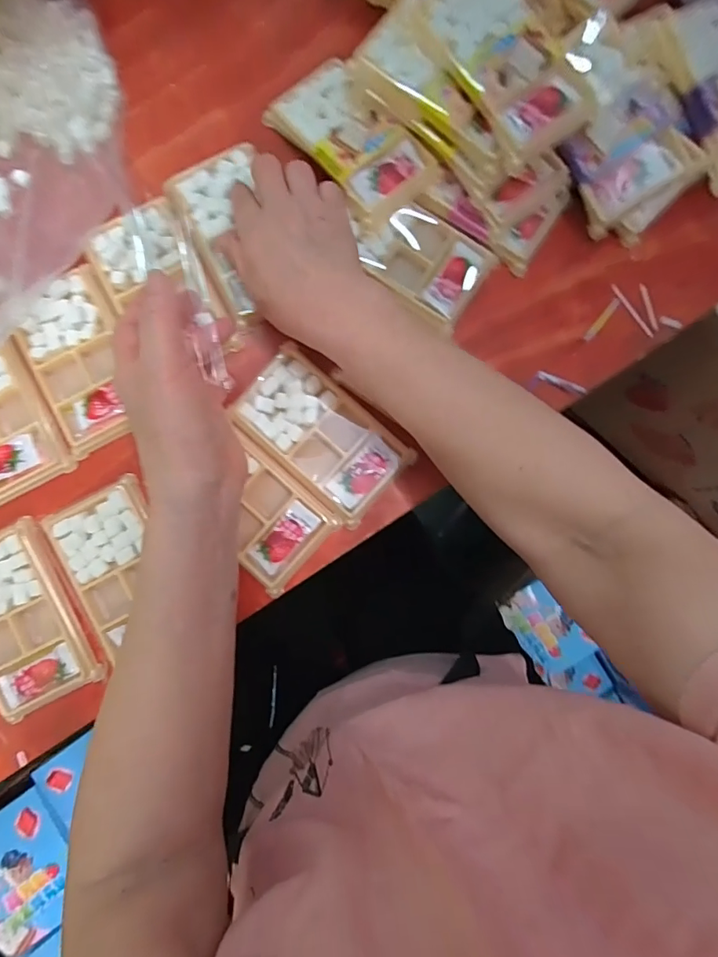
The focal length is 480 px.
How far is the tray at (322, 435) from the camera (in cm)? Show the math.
Endpoints: (256, 378), (382, 492)
Actual span ≈ 13.4 cm
Span in the image = √((382 − 256)² + (492 − 378)²) = 170 px
Depth = focal length × actual span / span in the image = 480 × 13.4 / 170 = 37.8 cm
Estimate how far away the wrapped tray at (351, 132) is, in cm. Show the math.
Endpoints: (296, 83), (408, 203)
Actual span ≈ 12.9 cm
Span in the image = √((408 − 296)² + (203 − 83)²) = 164 px
Depth = focal length × actual span / span in the image = 480 × 12.9 / 164 = 37.8 cm
